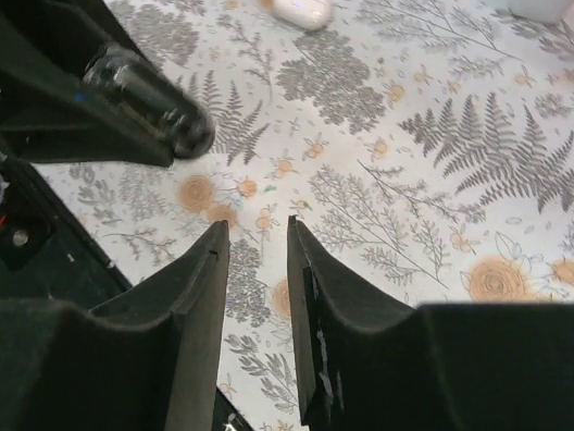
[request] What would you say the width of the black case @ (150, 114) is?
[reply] 23 mm
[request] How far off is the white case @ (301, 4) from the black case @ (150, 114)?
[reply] 304 mm
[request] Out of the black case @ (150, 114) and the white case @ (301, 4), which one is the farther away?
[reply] the white case
